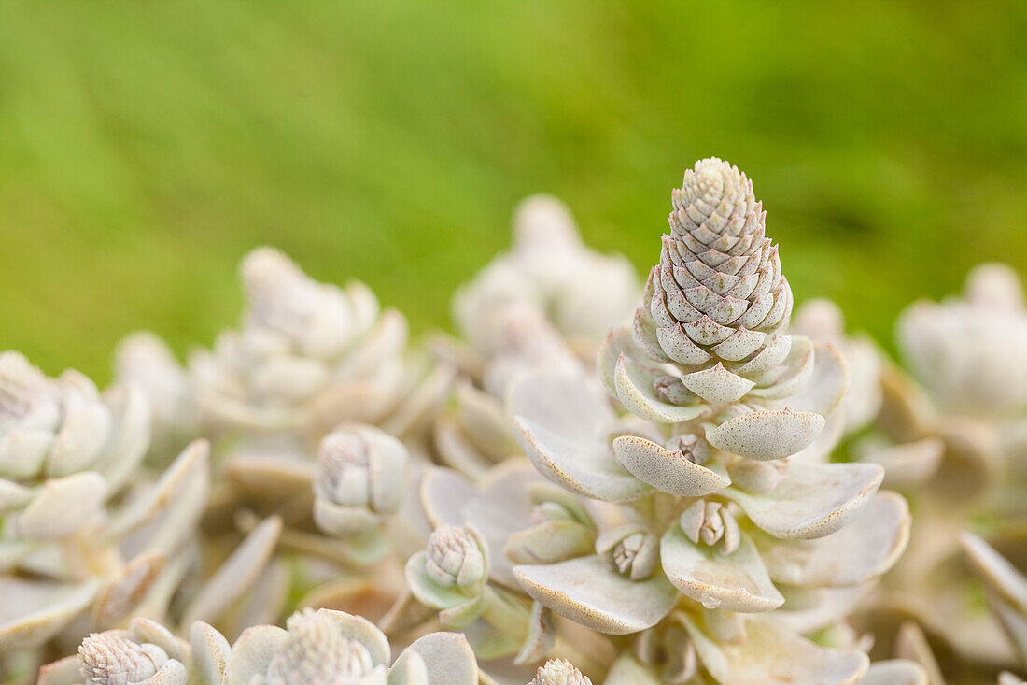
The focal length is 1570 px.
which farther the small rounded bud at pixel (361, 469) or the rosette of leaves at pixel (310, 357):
the rosette of leaves
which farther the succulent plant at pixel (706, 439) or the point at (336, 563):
the point at (336, 563)
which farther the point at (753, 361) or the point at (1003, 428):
the point at (1003, 428)
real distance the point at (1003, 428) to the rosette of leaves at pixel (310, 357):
123 mm
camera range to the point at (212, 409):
254 mm
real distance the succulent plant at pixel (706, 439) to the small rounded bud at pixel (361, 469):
52 mm
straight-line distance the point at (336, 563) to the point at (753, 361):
85 mm
